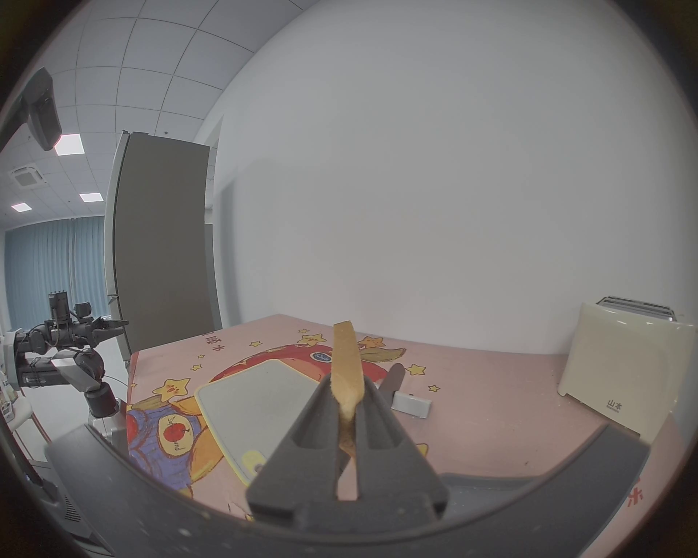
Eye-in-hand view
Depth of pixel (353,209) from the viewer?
Approximately 546 mm.
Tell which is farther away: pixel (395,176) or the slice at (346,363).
Pixel (395,176).
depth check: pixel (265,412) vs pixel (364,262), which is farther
Pixel (364,262).
